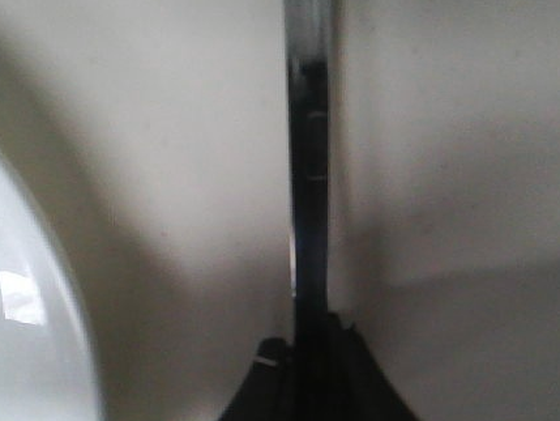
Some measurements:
Q1. What's the depth to the spot at 396,89 (centimetres)? Digits only.
A1. 11.7

Q2. 8 centimetres — is the spot at 364,18 closer than that to the camera? Reply YES or NO.
A2. NO

Q3. Work out how far the spot at 112,102 is from the camera's viewpoint. I need it in centimetres. Digits only.
A3. 12.1

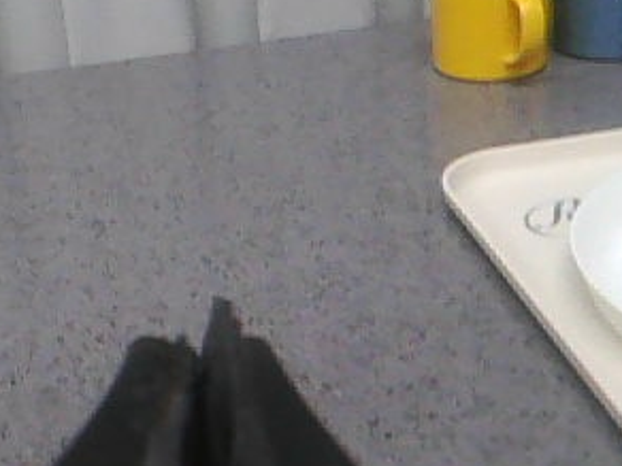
Q4. What's the depth to the spot at 105,367 (centimetres)? Digits only.
A4. 39.0

Q5. 39 centimetres — is the spot at 444,164 closer than that to the camera? Reply YES or NO.
A5. NO

Q6. Work out how far the spot at 518,262 is from the camera's viewpoint. I need it in centimetres. Digits only.
A6. 44.1

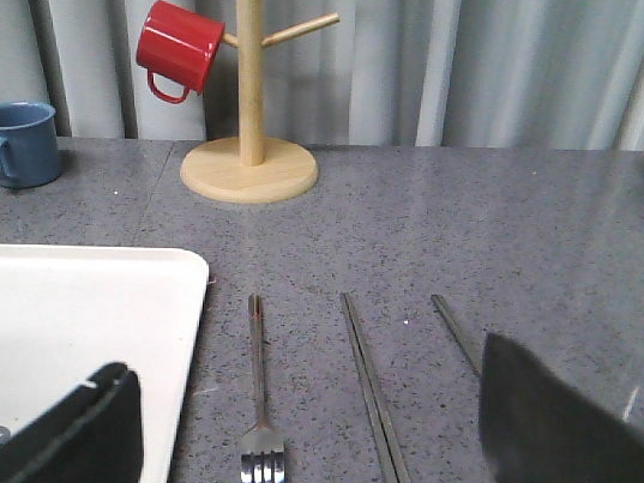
Q7. What's the depth to the spot at 68,398 (centimetres)? Digits only.
A7. 9.6

Q8. 40 centimetres — is the spot at 73,204 closer than that to the camera? Reply YES or NO.
A8. NO

Q9. Work out how far the spot at 217,386 is from the camera's viewpoint. I need it in centimetres. Digits only.
A9. 38.1

